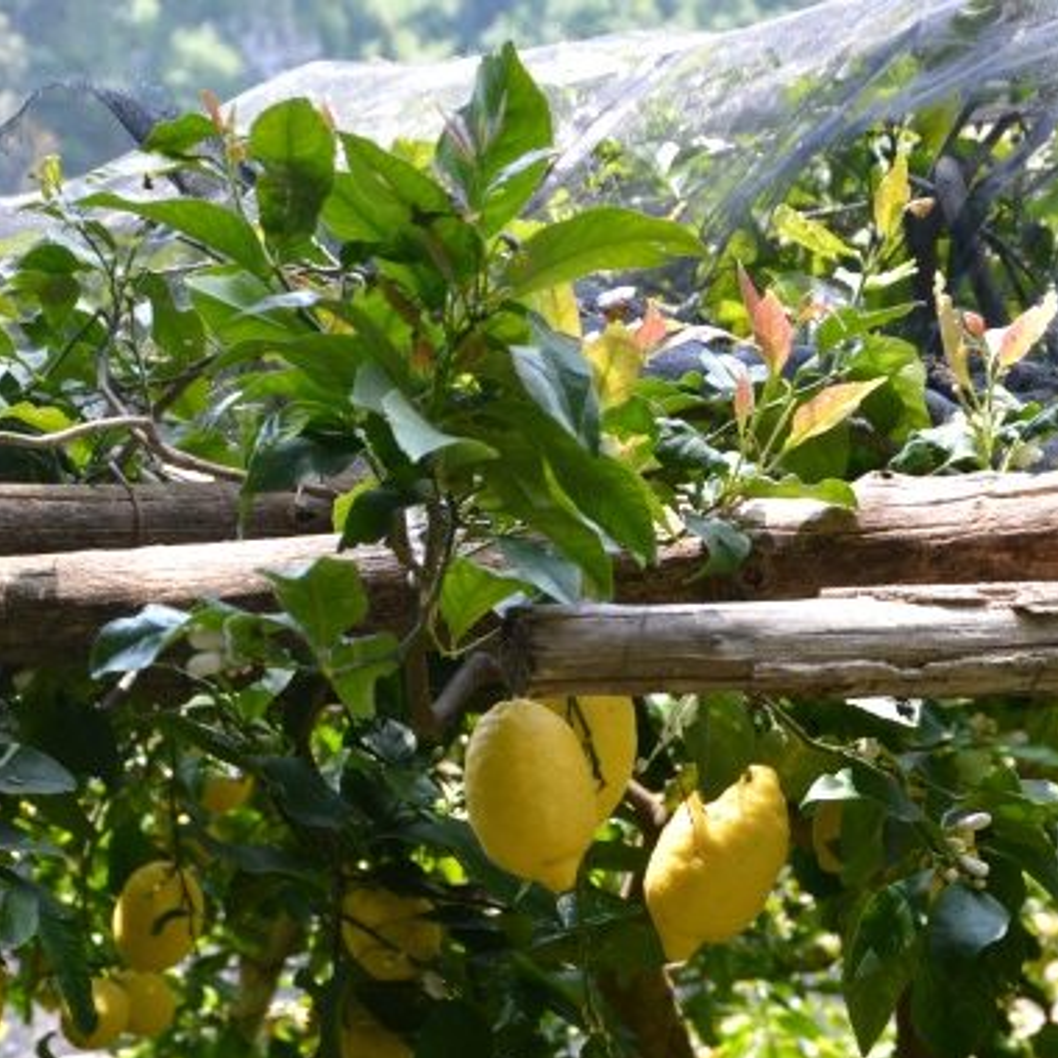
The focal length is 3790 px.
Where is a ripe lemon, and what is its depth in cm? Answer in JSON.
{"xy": [716, 864], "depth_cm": 216.5}
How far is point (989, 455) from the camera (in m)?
2.345
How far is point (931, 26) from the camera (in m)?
2.764
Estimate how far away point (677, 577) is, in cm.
216.1
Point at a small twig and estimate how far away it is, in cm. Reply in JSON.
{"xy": [98, 430], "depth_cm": 225.9}
